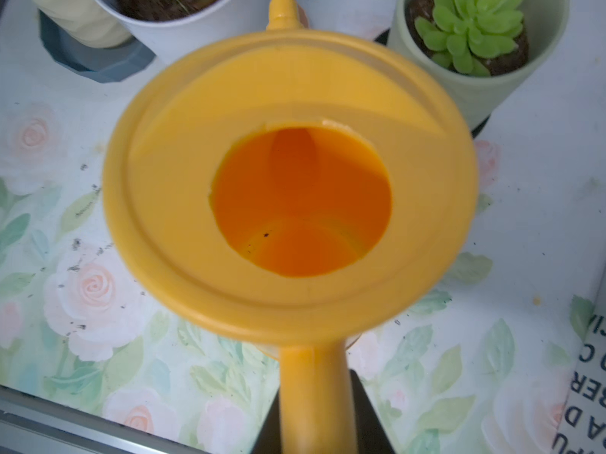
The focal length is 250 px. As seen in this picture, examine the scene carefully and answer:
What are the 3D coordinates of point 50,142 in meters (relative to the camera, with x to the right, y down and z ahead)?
(-0.279, -0.087, 0.296)

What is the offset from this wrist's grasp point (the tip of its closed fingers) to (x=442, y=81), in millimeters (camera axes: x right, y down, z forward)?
(85, -140, 68)

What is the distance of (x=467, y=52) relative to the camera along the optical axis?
17.0 cm

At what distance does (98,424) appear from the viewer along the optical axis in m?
0.252

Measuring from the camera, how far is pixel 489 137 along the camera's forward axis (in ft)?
0.793

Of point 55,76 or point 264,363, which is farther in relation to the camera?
point 55,76

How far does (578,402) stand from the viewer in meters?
0.196

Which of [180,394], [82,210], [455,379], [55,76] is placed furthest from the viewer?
[55,76]

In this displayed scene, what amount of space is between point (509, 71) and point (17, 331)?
0.493 m

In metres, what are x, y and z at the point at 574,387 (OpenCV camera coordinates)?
(0.233, 0.128, 0.204)

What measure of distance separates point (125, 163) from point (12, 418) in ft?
1.228

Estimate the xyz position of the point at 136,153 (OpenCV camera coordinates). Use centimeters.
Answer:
(-4.0, -1.7, 6.4)

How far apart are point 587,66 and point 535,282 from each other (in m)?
0.203

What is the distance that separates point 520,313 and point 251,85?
0.919 ft

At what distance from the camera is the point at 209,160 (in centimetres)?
6.4

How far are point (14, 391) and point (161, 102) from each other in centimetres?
37.4

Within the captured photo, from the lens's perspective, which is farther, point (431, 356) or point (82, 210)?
point (82, 210)

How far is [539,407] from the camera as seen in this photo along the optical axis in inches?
8.21

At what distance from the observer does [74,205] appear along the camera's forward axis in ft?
0.930

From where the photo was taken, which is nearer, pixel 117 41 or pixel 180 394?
pixel 180 394

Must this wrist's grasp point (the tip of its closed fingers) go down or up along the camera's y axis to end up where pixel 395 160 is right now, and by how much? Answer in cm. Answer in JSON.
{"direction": "up", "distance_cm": 6.9}

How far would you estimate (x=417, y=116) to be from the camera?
66mm

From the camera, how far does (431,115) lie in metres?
0.066

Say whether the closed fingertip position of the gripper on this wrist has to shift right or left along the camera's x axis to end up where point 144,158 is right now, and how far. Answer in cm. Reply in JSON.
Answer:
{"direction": "left", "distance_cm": 4.3}

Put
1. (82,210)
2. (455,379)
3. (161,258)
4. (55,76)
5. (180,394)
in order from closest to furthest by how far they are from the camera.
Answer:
(161,258) → (455,379) → (180,394) → (82,210) → (55,76)

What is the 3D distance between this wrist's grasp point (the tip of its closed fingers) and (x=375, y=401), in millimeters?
173

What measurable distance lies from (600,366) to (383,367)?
0.559 feet
